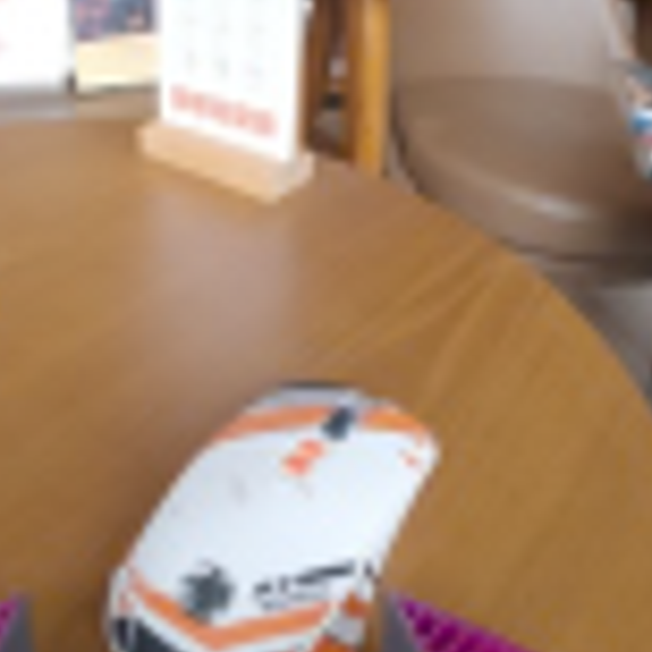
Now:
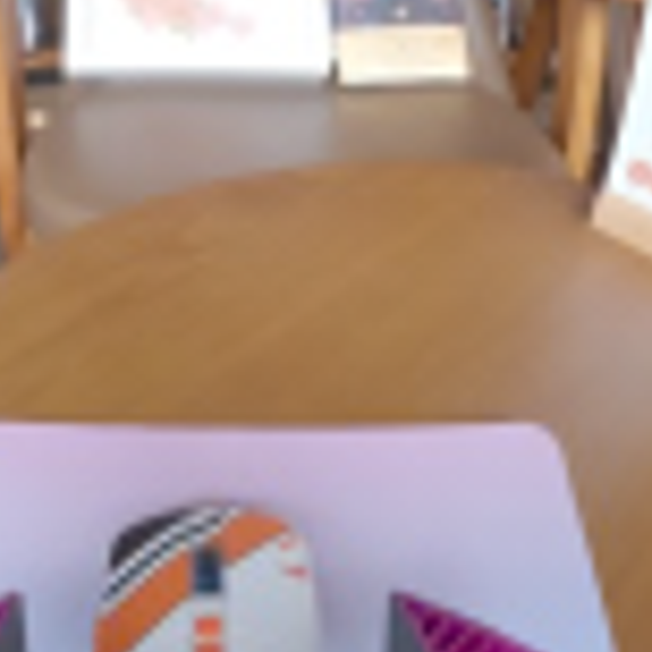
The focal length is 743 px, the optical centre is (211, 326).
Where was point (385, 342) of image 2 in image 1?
out of view
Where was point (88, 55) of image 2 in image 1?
out of view
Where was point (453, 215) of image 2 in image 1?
[12, 156]
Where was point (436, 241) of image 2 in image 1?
out of view
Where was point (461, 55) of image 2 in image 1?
hidden
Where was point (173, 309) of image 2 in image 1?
out of view
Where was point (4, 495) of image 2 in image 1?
out of view
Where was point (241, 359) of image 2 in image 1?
out of view
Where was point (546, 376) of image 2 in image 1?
out of view
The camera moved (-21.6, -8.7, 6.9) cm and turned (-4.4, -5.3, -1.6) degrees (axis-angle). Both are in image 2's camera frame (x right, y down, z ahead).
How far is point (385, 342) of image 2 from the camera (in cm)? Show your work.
Same point in image 1: out of view, so can't triangulate
Depth ≈ 31.6 cm
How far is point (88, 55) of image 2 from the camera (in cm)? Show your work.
Same point in image 1: out of view, so can't triangulate
Depth ≈ 76.5 cm
